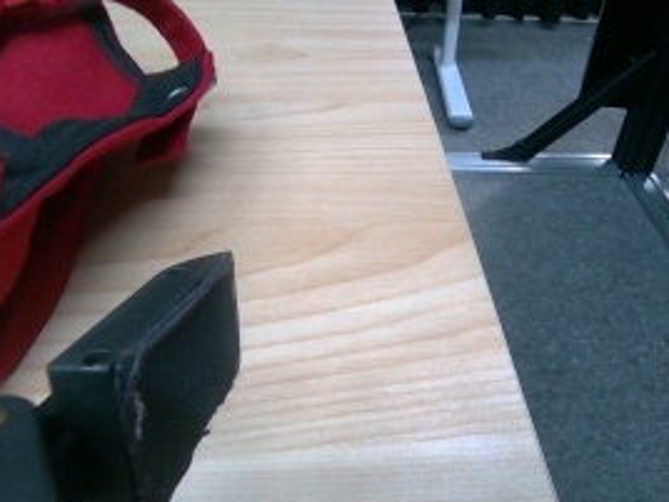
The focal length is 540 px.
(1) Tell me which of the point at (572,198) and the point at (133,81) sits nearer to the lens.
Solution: point at (133,81)
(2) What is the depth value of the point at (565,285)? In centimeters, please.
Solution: 100.1
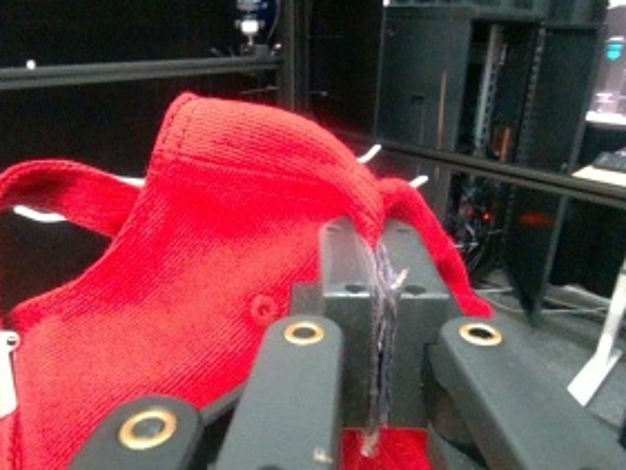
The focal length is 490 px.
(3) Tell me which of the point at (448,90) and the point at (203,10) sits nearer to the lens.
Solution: point at (203,10)
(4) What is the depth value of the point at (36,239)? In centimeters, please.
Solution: 119.0
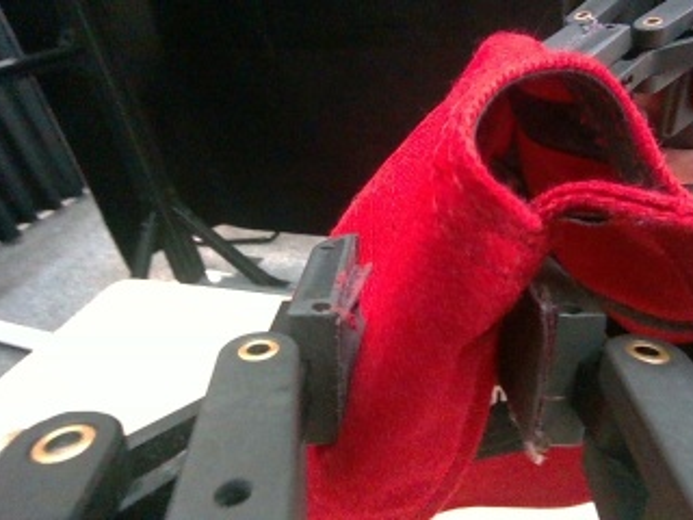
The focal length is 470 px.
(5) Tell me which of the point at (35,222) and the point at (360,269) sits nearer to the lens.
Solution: point at (360,269)
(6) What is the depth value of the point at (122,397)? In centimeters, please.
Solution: 47.2
